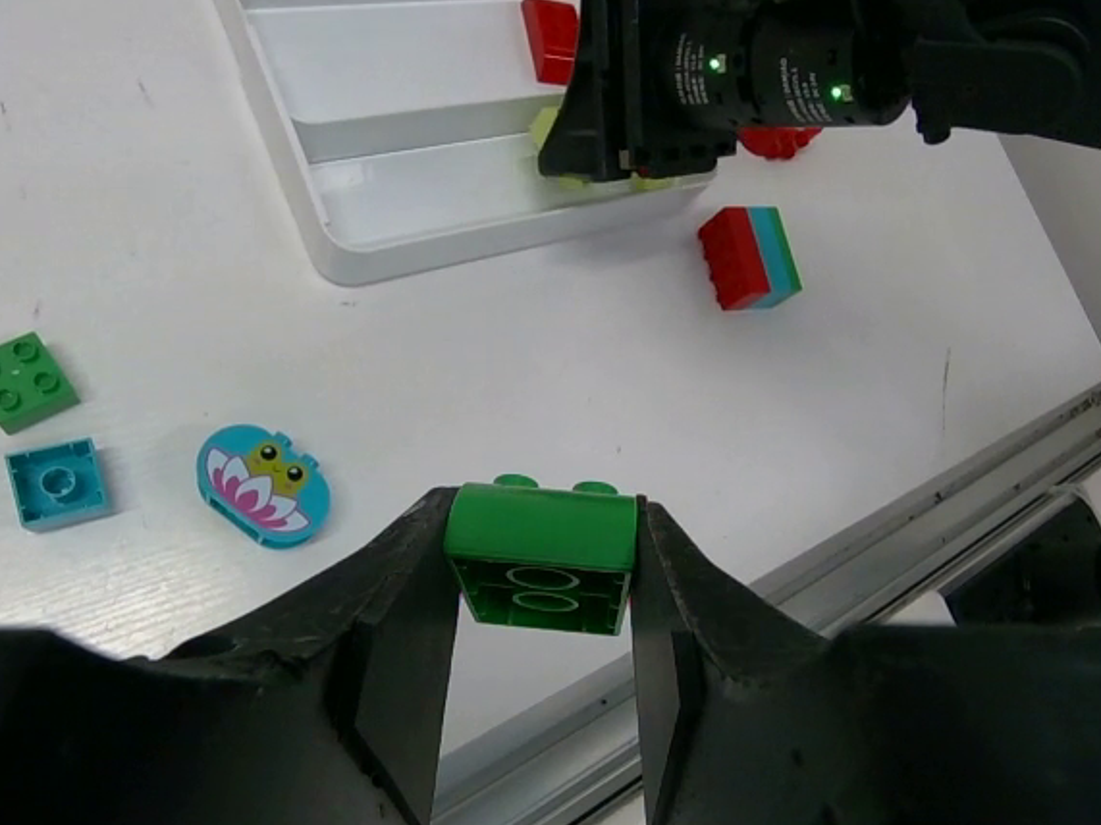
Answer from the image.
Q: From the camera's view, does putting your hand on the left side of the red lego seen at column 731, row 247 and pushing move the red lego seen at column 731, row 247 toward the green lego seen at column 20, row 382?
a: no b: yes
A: a
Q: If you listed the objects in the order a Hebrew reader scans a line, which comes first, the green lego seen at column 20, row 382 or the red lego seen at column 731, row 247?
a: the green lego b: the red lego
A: b
